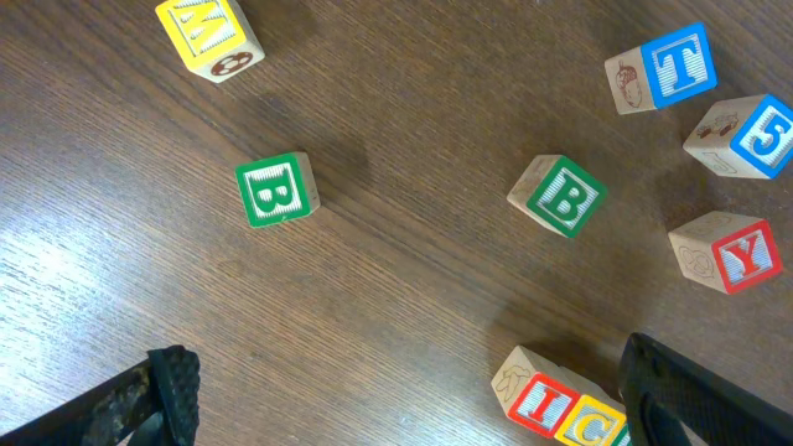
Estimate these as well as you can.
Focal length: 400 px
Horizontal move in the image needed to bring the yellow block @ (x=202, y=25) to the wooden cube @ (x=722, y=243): right.
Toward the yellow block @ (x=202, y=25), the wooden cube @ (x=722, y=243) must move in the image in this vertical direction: up.
